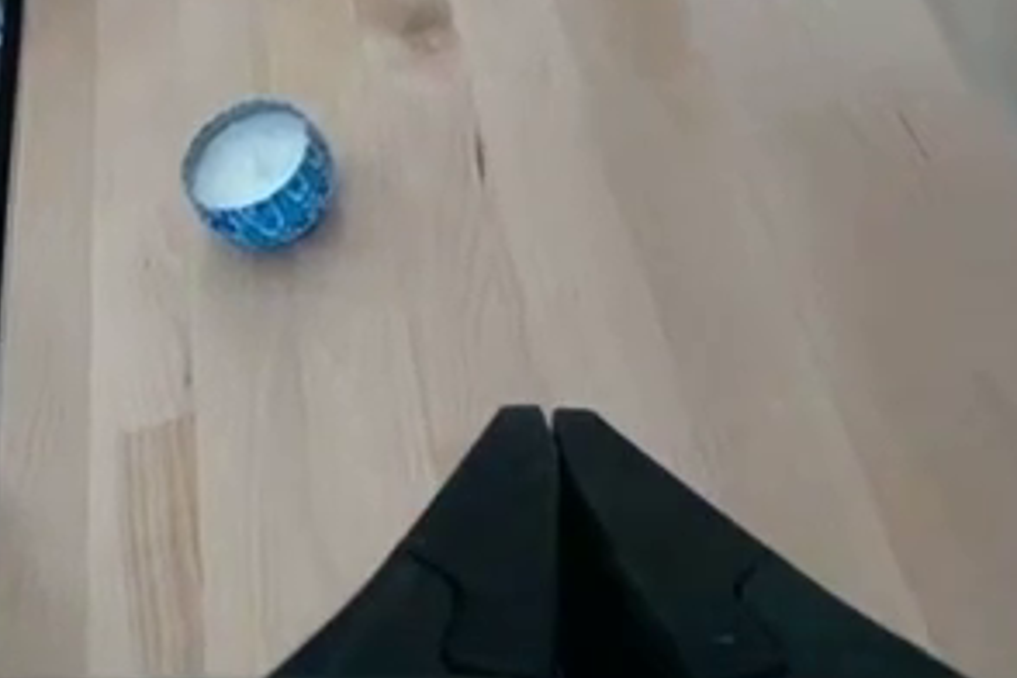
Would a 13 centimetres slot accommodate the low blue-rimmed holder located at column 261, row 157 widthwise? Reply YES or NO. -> YES.
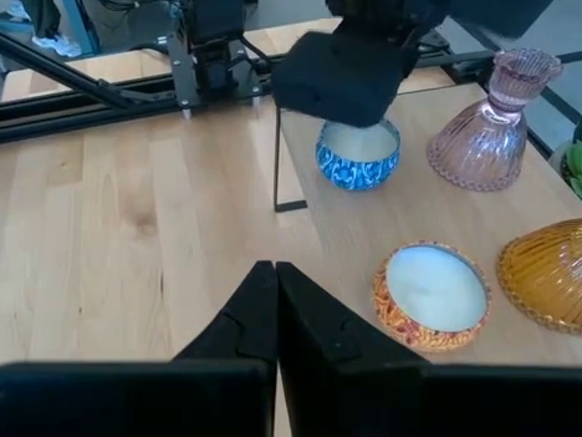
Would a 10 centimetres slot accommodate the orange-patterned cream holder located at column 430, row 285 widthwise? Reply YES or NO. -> YES.
